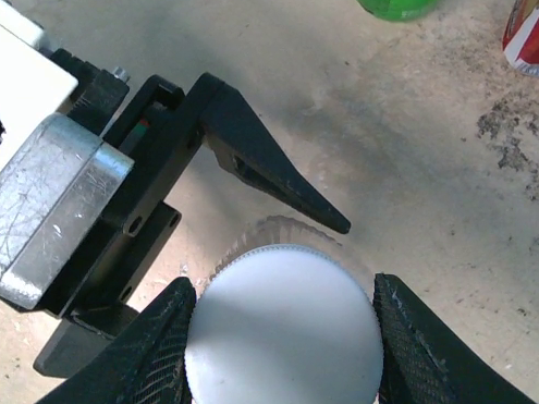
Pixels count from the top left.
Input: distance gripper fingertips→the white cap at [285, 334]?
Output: 1.6 cm
